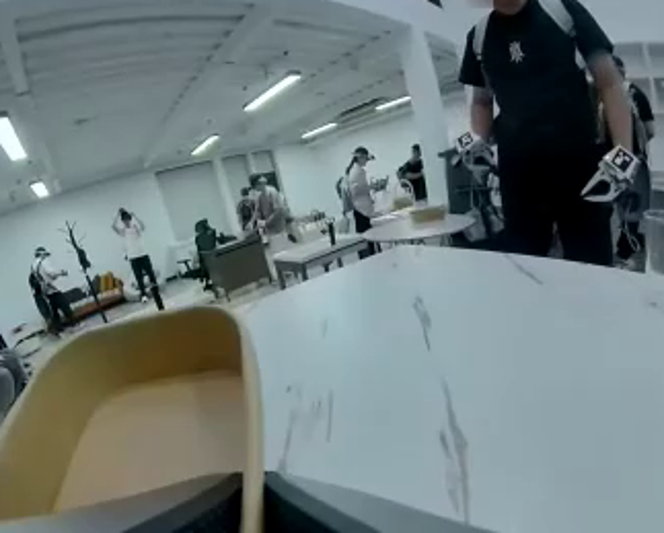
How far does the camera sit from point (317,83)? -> Roughly 4823mm.
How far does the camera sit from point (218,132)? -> Roughly 5163mm.
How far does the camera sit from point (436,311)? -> Roughly 386mm.
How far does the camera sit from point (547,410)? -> Roughly 195mm.
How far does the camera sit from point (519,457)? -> Roughly 162mm.
